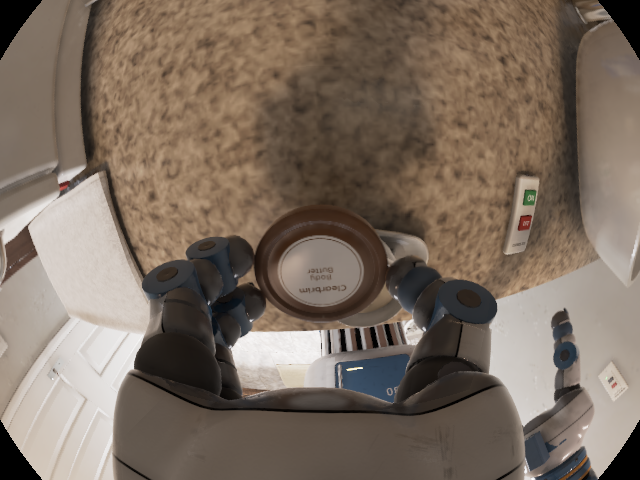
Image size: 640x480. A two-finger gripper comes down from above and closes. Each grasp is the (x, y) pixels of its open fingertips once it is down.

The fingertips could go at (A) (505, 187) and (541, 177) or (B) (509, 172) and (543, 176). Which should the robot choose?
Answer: A

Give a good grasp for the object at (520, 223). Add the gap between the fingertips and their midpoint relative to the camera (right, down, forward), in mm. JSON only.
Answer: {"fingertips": [[501, 215], [531, 229]], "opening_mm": 71, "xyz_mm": [230, -20, 184]}

